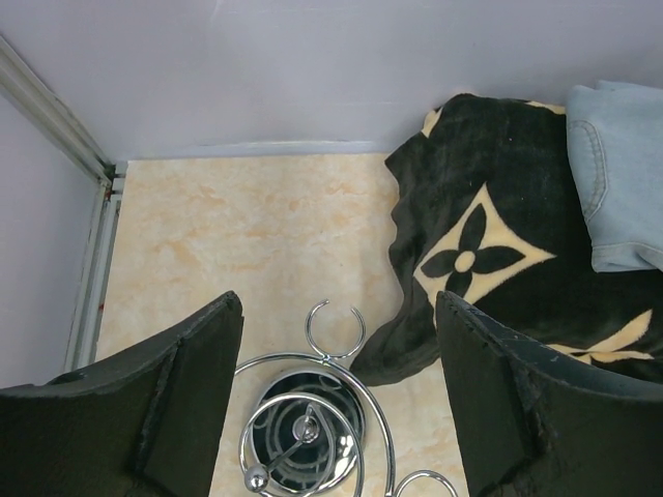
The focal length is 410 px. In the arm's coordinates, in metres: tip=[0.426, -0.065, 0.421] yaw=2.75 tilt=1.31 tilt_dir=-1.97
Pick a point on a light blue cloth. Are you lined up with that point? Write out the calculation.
Light blue cloth: at (613, 119)
Spot straight below the gripper: (336, 396)
Gap right in the image ≈ 0.282 m
Gap up in the image ≈ 0.247 m
Image right, in the arm's axes = (cos(yaw), sin(yaw)) = (cos(2.75), sin(2.75)) = (-0.924, 0.382)
Image up, in the arm's axes = (-sin(yaw), cos(yaw)) = (-0.382, -0.924)
Move = gap right * image right + gap up * image up = 0.282 * (-0.924, 0.382) + 0.247 * (-0.382, -0.924) = (-0.355, -0.121) m
New position = tip + move = (0.426, -0.065) + (-0.355, -0.121) = (0.071, -0.186) m
Distance to move = sqrt((-0.355)^2 + (-0.121)^2) = 0.375 m
Lined up (within 0.02 m)? 0.375 >= 0.02, so no
